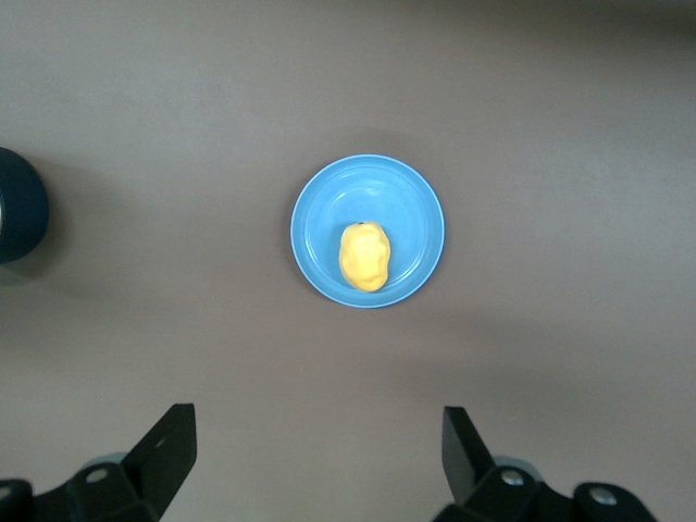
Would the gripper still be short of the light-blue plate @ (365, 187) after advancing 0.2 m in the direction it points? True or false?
True
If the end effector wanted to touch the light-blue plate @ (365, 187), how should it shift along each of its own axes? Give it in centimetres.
Go 3.5 cm right, 11.2 cm up and 40.5 cm forward.
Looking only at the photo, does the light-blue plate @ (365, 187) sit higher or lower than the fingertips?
In the photo, the light-blue plate @ (365, 187) appears higher than the fingertips.
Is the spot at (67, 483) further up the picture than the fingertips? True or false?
False.
